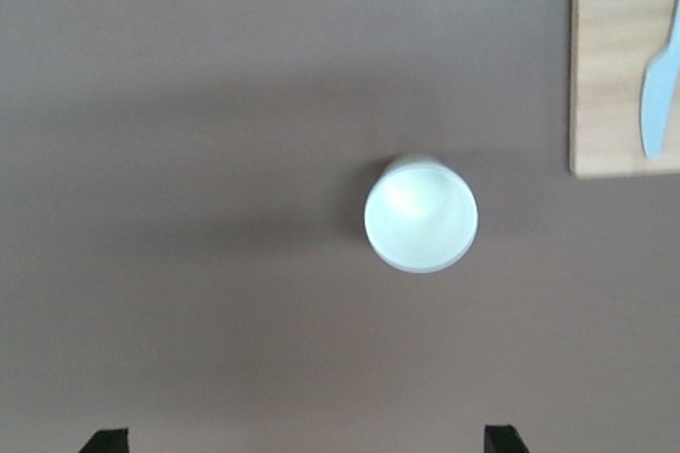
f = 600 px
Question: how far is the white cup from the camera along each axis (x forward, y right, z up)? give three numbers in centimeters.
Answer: [45.3, 5.6, 0.5]

